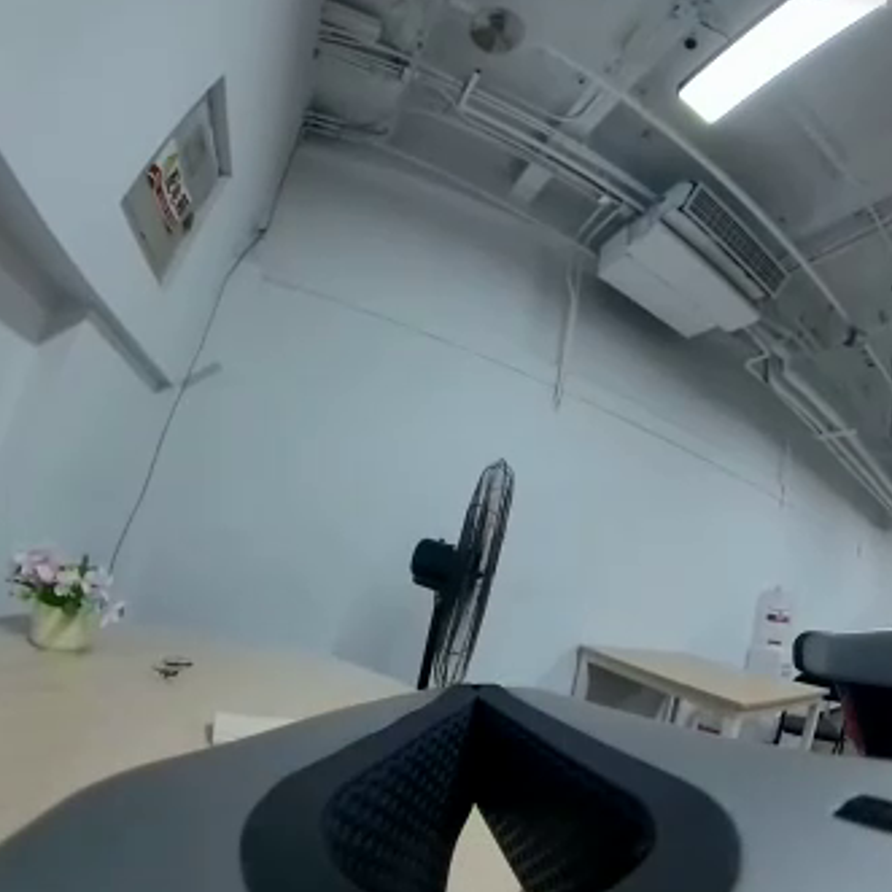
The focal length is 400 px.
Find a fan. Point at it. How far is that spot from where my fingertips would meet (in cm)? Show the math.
Where the fingertips would meet: at (500, 669), depth ≈ 11.0 cm
Fan: at (459, 572), depth ≈ 135.4 cm
Ahead = object depth - fingertip depth = 135.4 - 11.0 = 124.4 cm
Right of the fingertips ≈ -5.1 cm
Down from the fingertips ≈ 25.2 cm
Distance = √(ahead² + right² + down²) = √(124.4² + (-5.1)² + 25.2²) = 127.0 cm
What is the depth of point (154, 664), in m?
0.63
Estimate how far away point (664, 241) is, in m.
1.91
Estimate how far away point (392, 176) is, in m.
2.00
